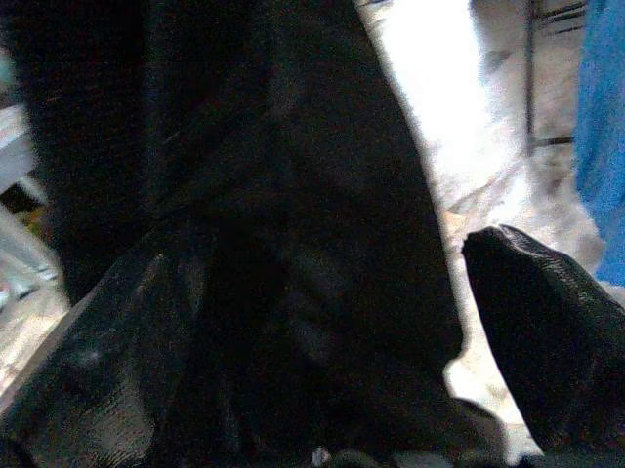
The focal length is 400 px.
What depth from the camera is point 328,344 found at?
12.1cm

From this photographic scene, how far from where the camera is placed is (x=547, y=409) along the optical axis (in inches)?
2.69

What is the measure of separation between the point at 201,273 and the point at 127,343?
0.099 ft

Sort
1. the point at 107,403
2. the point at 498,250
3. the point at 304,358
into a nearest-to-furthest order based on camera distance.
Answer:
the point at 107,403 → the point at 498,250 → the point at 304,358

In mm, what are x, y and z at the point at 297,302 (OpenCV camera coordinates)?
(-5, 23, 122)

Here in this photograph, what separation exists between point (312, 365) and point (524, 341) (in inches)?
2.48

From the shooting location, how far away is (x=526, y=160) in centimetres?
98.9

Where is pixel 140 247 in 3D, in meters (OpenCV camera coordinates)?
(-0.035, 0.004, 0.079)

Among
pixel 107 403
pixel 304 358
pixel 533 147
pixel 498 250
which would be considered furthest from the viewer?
pixel 533 147

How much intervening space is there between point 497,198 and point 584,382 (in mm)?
993

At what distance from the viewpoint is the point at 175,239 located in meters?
0.083

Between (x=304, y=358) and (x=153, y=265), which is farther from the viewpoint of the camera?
(x=304, y=358)

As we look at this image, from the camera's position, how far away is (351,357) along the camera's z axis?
12.0 centimetres

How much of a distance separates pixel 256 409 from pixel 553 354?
7.8cm

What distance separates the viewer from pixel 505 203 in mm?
950

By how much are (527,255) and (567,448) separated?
3.3 centimetres

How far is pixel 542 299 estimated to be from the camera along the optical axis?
0.071 metres

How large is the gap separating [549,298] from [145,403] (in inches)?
2.84

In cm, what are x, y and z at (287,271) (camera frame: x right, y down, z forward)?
(-0.8, 1.3, 12.2)

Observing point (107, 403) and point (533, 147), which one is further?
point (533, 147)

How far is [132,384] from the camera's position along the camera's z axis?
0.062m

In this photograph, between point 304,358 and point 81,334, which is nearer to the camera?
point 81,334

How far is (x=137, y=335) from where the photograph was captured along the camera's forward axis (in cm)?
6.4
